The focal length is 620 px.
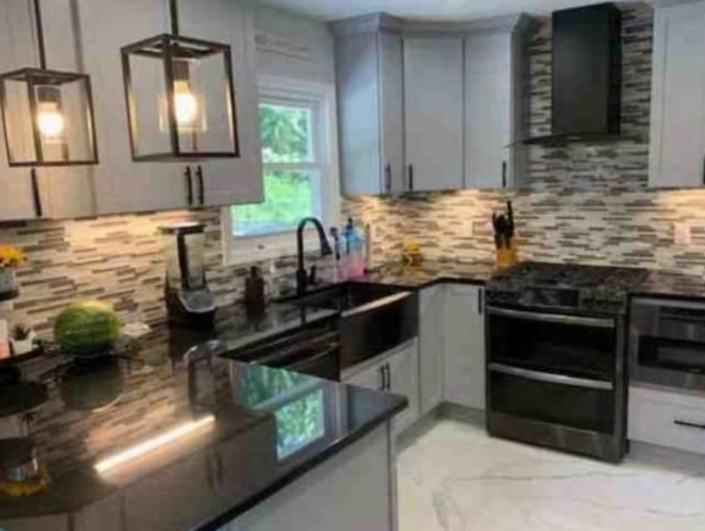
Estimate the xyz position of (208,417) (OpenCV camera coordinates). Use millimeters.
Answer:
(-383, 405, 1664)

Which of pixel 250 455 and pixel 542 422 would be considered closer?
pixel 250 455

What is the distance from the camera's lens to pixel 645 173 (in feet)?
12.0

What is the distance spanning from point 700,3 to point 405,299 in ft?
7.04

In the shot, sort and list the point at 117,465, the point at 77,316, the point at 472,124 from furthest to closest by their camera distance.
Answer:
the point at 472,124 → the point at 77,316 → the point at 117,465

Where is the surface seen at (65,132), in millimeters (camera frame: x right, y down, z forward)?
(-856, -397, 1894)

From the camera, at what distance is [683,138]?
3.25m

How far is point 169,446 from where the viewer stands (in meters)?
1.50

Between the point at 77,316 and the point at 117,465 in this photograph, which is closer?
the point at 117,465

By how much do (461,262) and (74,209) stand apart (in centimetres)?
269

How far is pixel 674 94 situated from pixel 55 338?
3.17m

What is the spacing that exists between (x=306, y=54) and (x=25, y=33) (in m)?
1.80

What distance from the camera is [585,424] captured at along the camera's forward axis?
3318mm

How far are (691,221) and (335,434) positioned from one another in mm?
2929

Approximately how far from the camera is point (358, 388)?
183 cm

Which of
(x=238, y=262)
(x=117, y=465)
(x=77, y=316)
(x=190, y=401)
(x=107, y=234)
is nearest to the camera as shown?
(x=117, y=465)

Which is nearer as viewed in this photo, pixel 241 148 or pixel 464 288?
pixel 241 148

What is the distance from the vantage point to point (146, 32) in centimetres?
246

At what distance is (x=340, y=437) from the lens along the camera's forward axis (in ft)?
4.91

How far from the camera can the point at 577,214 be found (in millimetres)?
3948

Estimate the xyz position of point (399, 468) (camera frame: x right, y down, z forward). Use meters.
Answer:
(0.25, 1.09, 3.31)

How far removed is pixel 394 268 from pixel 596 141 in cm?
149

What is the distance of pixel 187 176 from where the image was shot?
2615mm
